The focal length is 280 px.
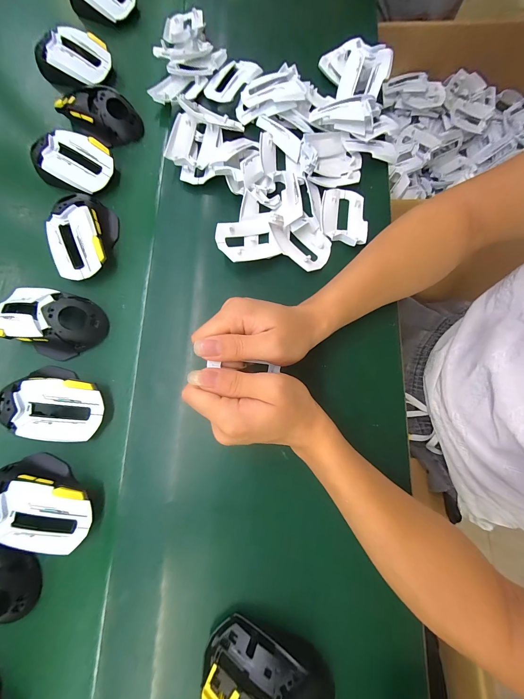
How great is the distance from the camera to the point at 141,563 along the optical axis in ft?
0.886

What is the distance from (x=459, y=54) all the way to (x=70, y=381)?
33.38 inches

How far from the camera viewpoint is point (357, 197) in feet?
1.147

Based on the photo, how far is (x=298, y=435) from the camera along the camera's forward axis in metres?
0.230

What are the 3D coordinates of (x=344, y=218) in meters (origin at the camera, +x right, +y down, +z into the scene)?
(0.110, -0.173, 0.366)

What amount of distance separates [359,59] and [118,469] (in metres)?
0.585

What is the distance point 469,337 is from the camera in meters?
0.351

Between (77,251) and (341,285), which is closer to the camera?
(341,285)

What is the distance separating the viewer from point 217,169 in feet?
1.115

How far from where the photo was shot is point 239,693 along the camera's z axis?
0.228 metres

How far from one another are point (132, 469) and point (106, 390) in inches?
3.65

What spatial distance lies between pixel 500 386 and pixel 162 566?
390 mm

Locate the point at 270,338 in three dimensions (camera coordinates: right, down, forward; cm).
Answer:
(0.7, -0.9, 22.2)

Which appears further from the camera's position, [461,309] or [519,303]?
[461,309]

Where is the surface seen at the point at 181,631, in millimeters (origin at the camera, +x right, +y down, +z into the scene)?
(-75, 262, 257)

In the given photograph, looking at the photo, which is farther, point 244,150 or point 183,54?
point 183,54

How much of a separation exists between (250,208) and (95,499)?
0.365 m

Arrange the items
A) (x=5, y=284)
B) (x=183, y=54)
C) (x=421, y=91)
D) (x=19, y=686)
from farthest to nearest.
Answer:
(x=421, y=91) > (x=183, y=54) > (x=5, y=284) > (x=19, y=686)

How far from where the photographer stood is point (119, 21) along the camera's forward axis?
414 mm

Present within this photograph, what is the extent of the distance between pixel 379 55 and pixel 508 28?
35.4cm

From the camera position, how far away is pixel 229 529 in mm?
282

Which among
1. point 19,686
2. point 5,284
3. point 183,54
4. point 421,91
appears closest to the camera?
point 19,686

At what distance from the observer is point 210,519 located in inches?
11.11
